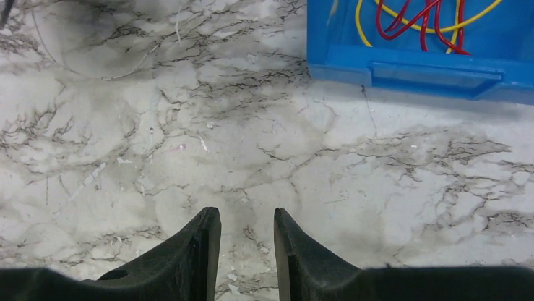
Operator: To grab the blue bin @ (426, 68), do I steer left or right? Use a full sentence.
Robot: The side of the gripper that the blue bin @ (426, 68) is on is the right.
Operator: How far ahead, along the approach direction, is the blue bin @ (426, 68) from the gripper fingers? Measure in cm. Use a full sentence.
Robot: Counting only the direction the gripper points, the blue bin @ (426, 68) is ahead of the jaw tips by 8.8 cm.
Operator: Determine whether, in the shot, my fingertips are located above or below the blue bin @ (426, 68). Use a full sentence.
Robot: The fingertips appear below the blue bin @ (426, 68) in the shot.
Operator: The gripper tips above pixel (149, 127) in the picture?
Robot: No.
